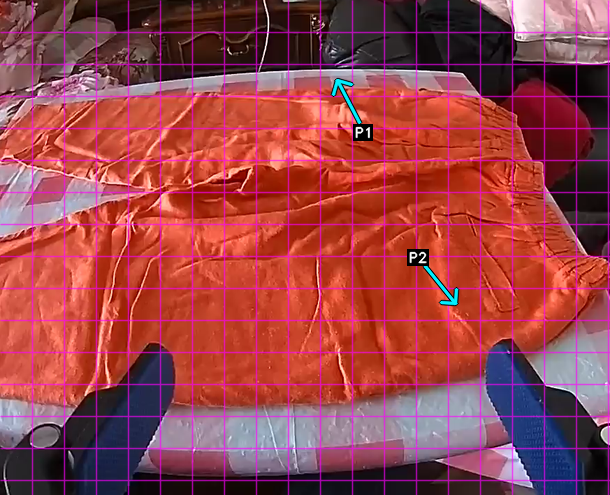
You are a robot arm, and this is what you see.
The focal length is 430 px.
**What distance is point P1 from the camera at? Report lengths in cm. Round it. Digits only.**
64

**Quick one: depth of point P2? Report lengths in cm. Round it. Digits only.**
32

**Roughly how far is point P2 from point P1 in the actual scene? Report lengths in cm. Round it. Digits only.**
45

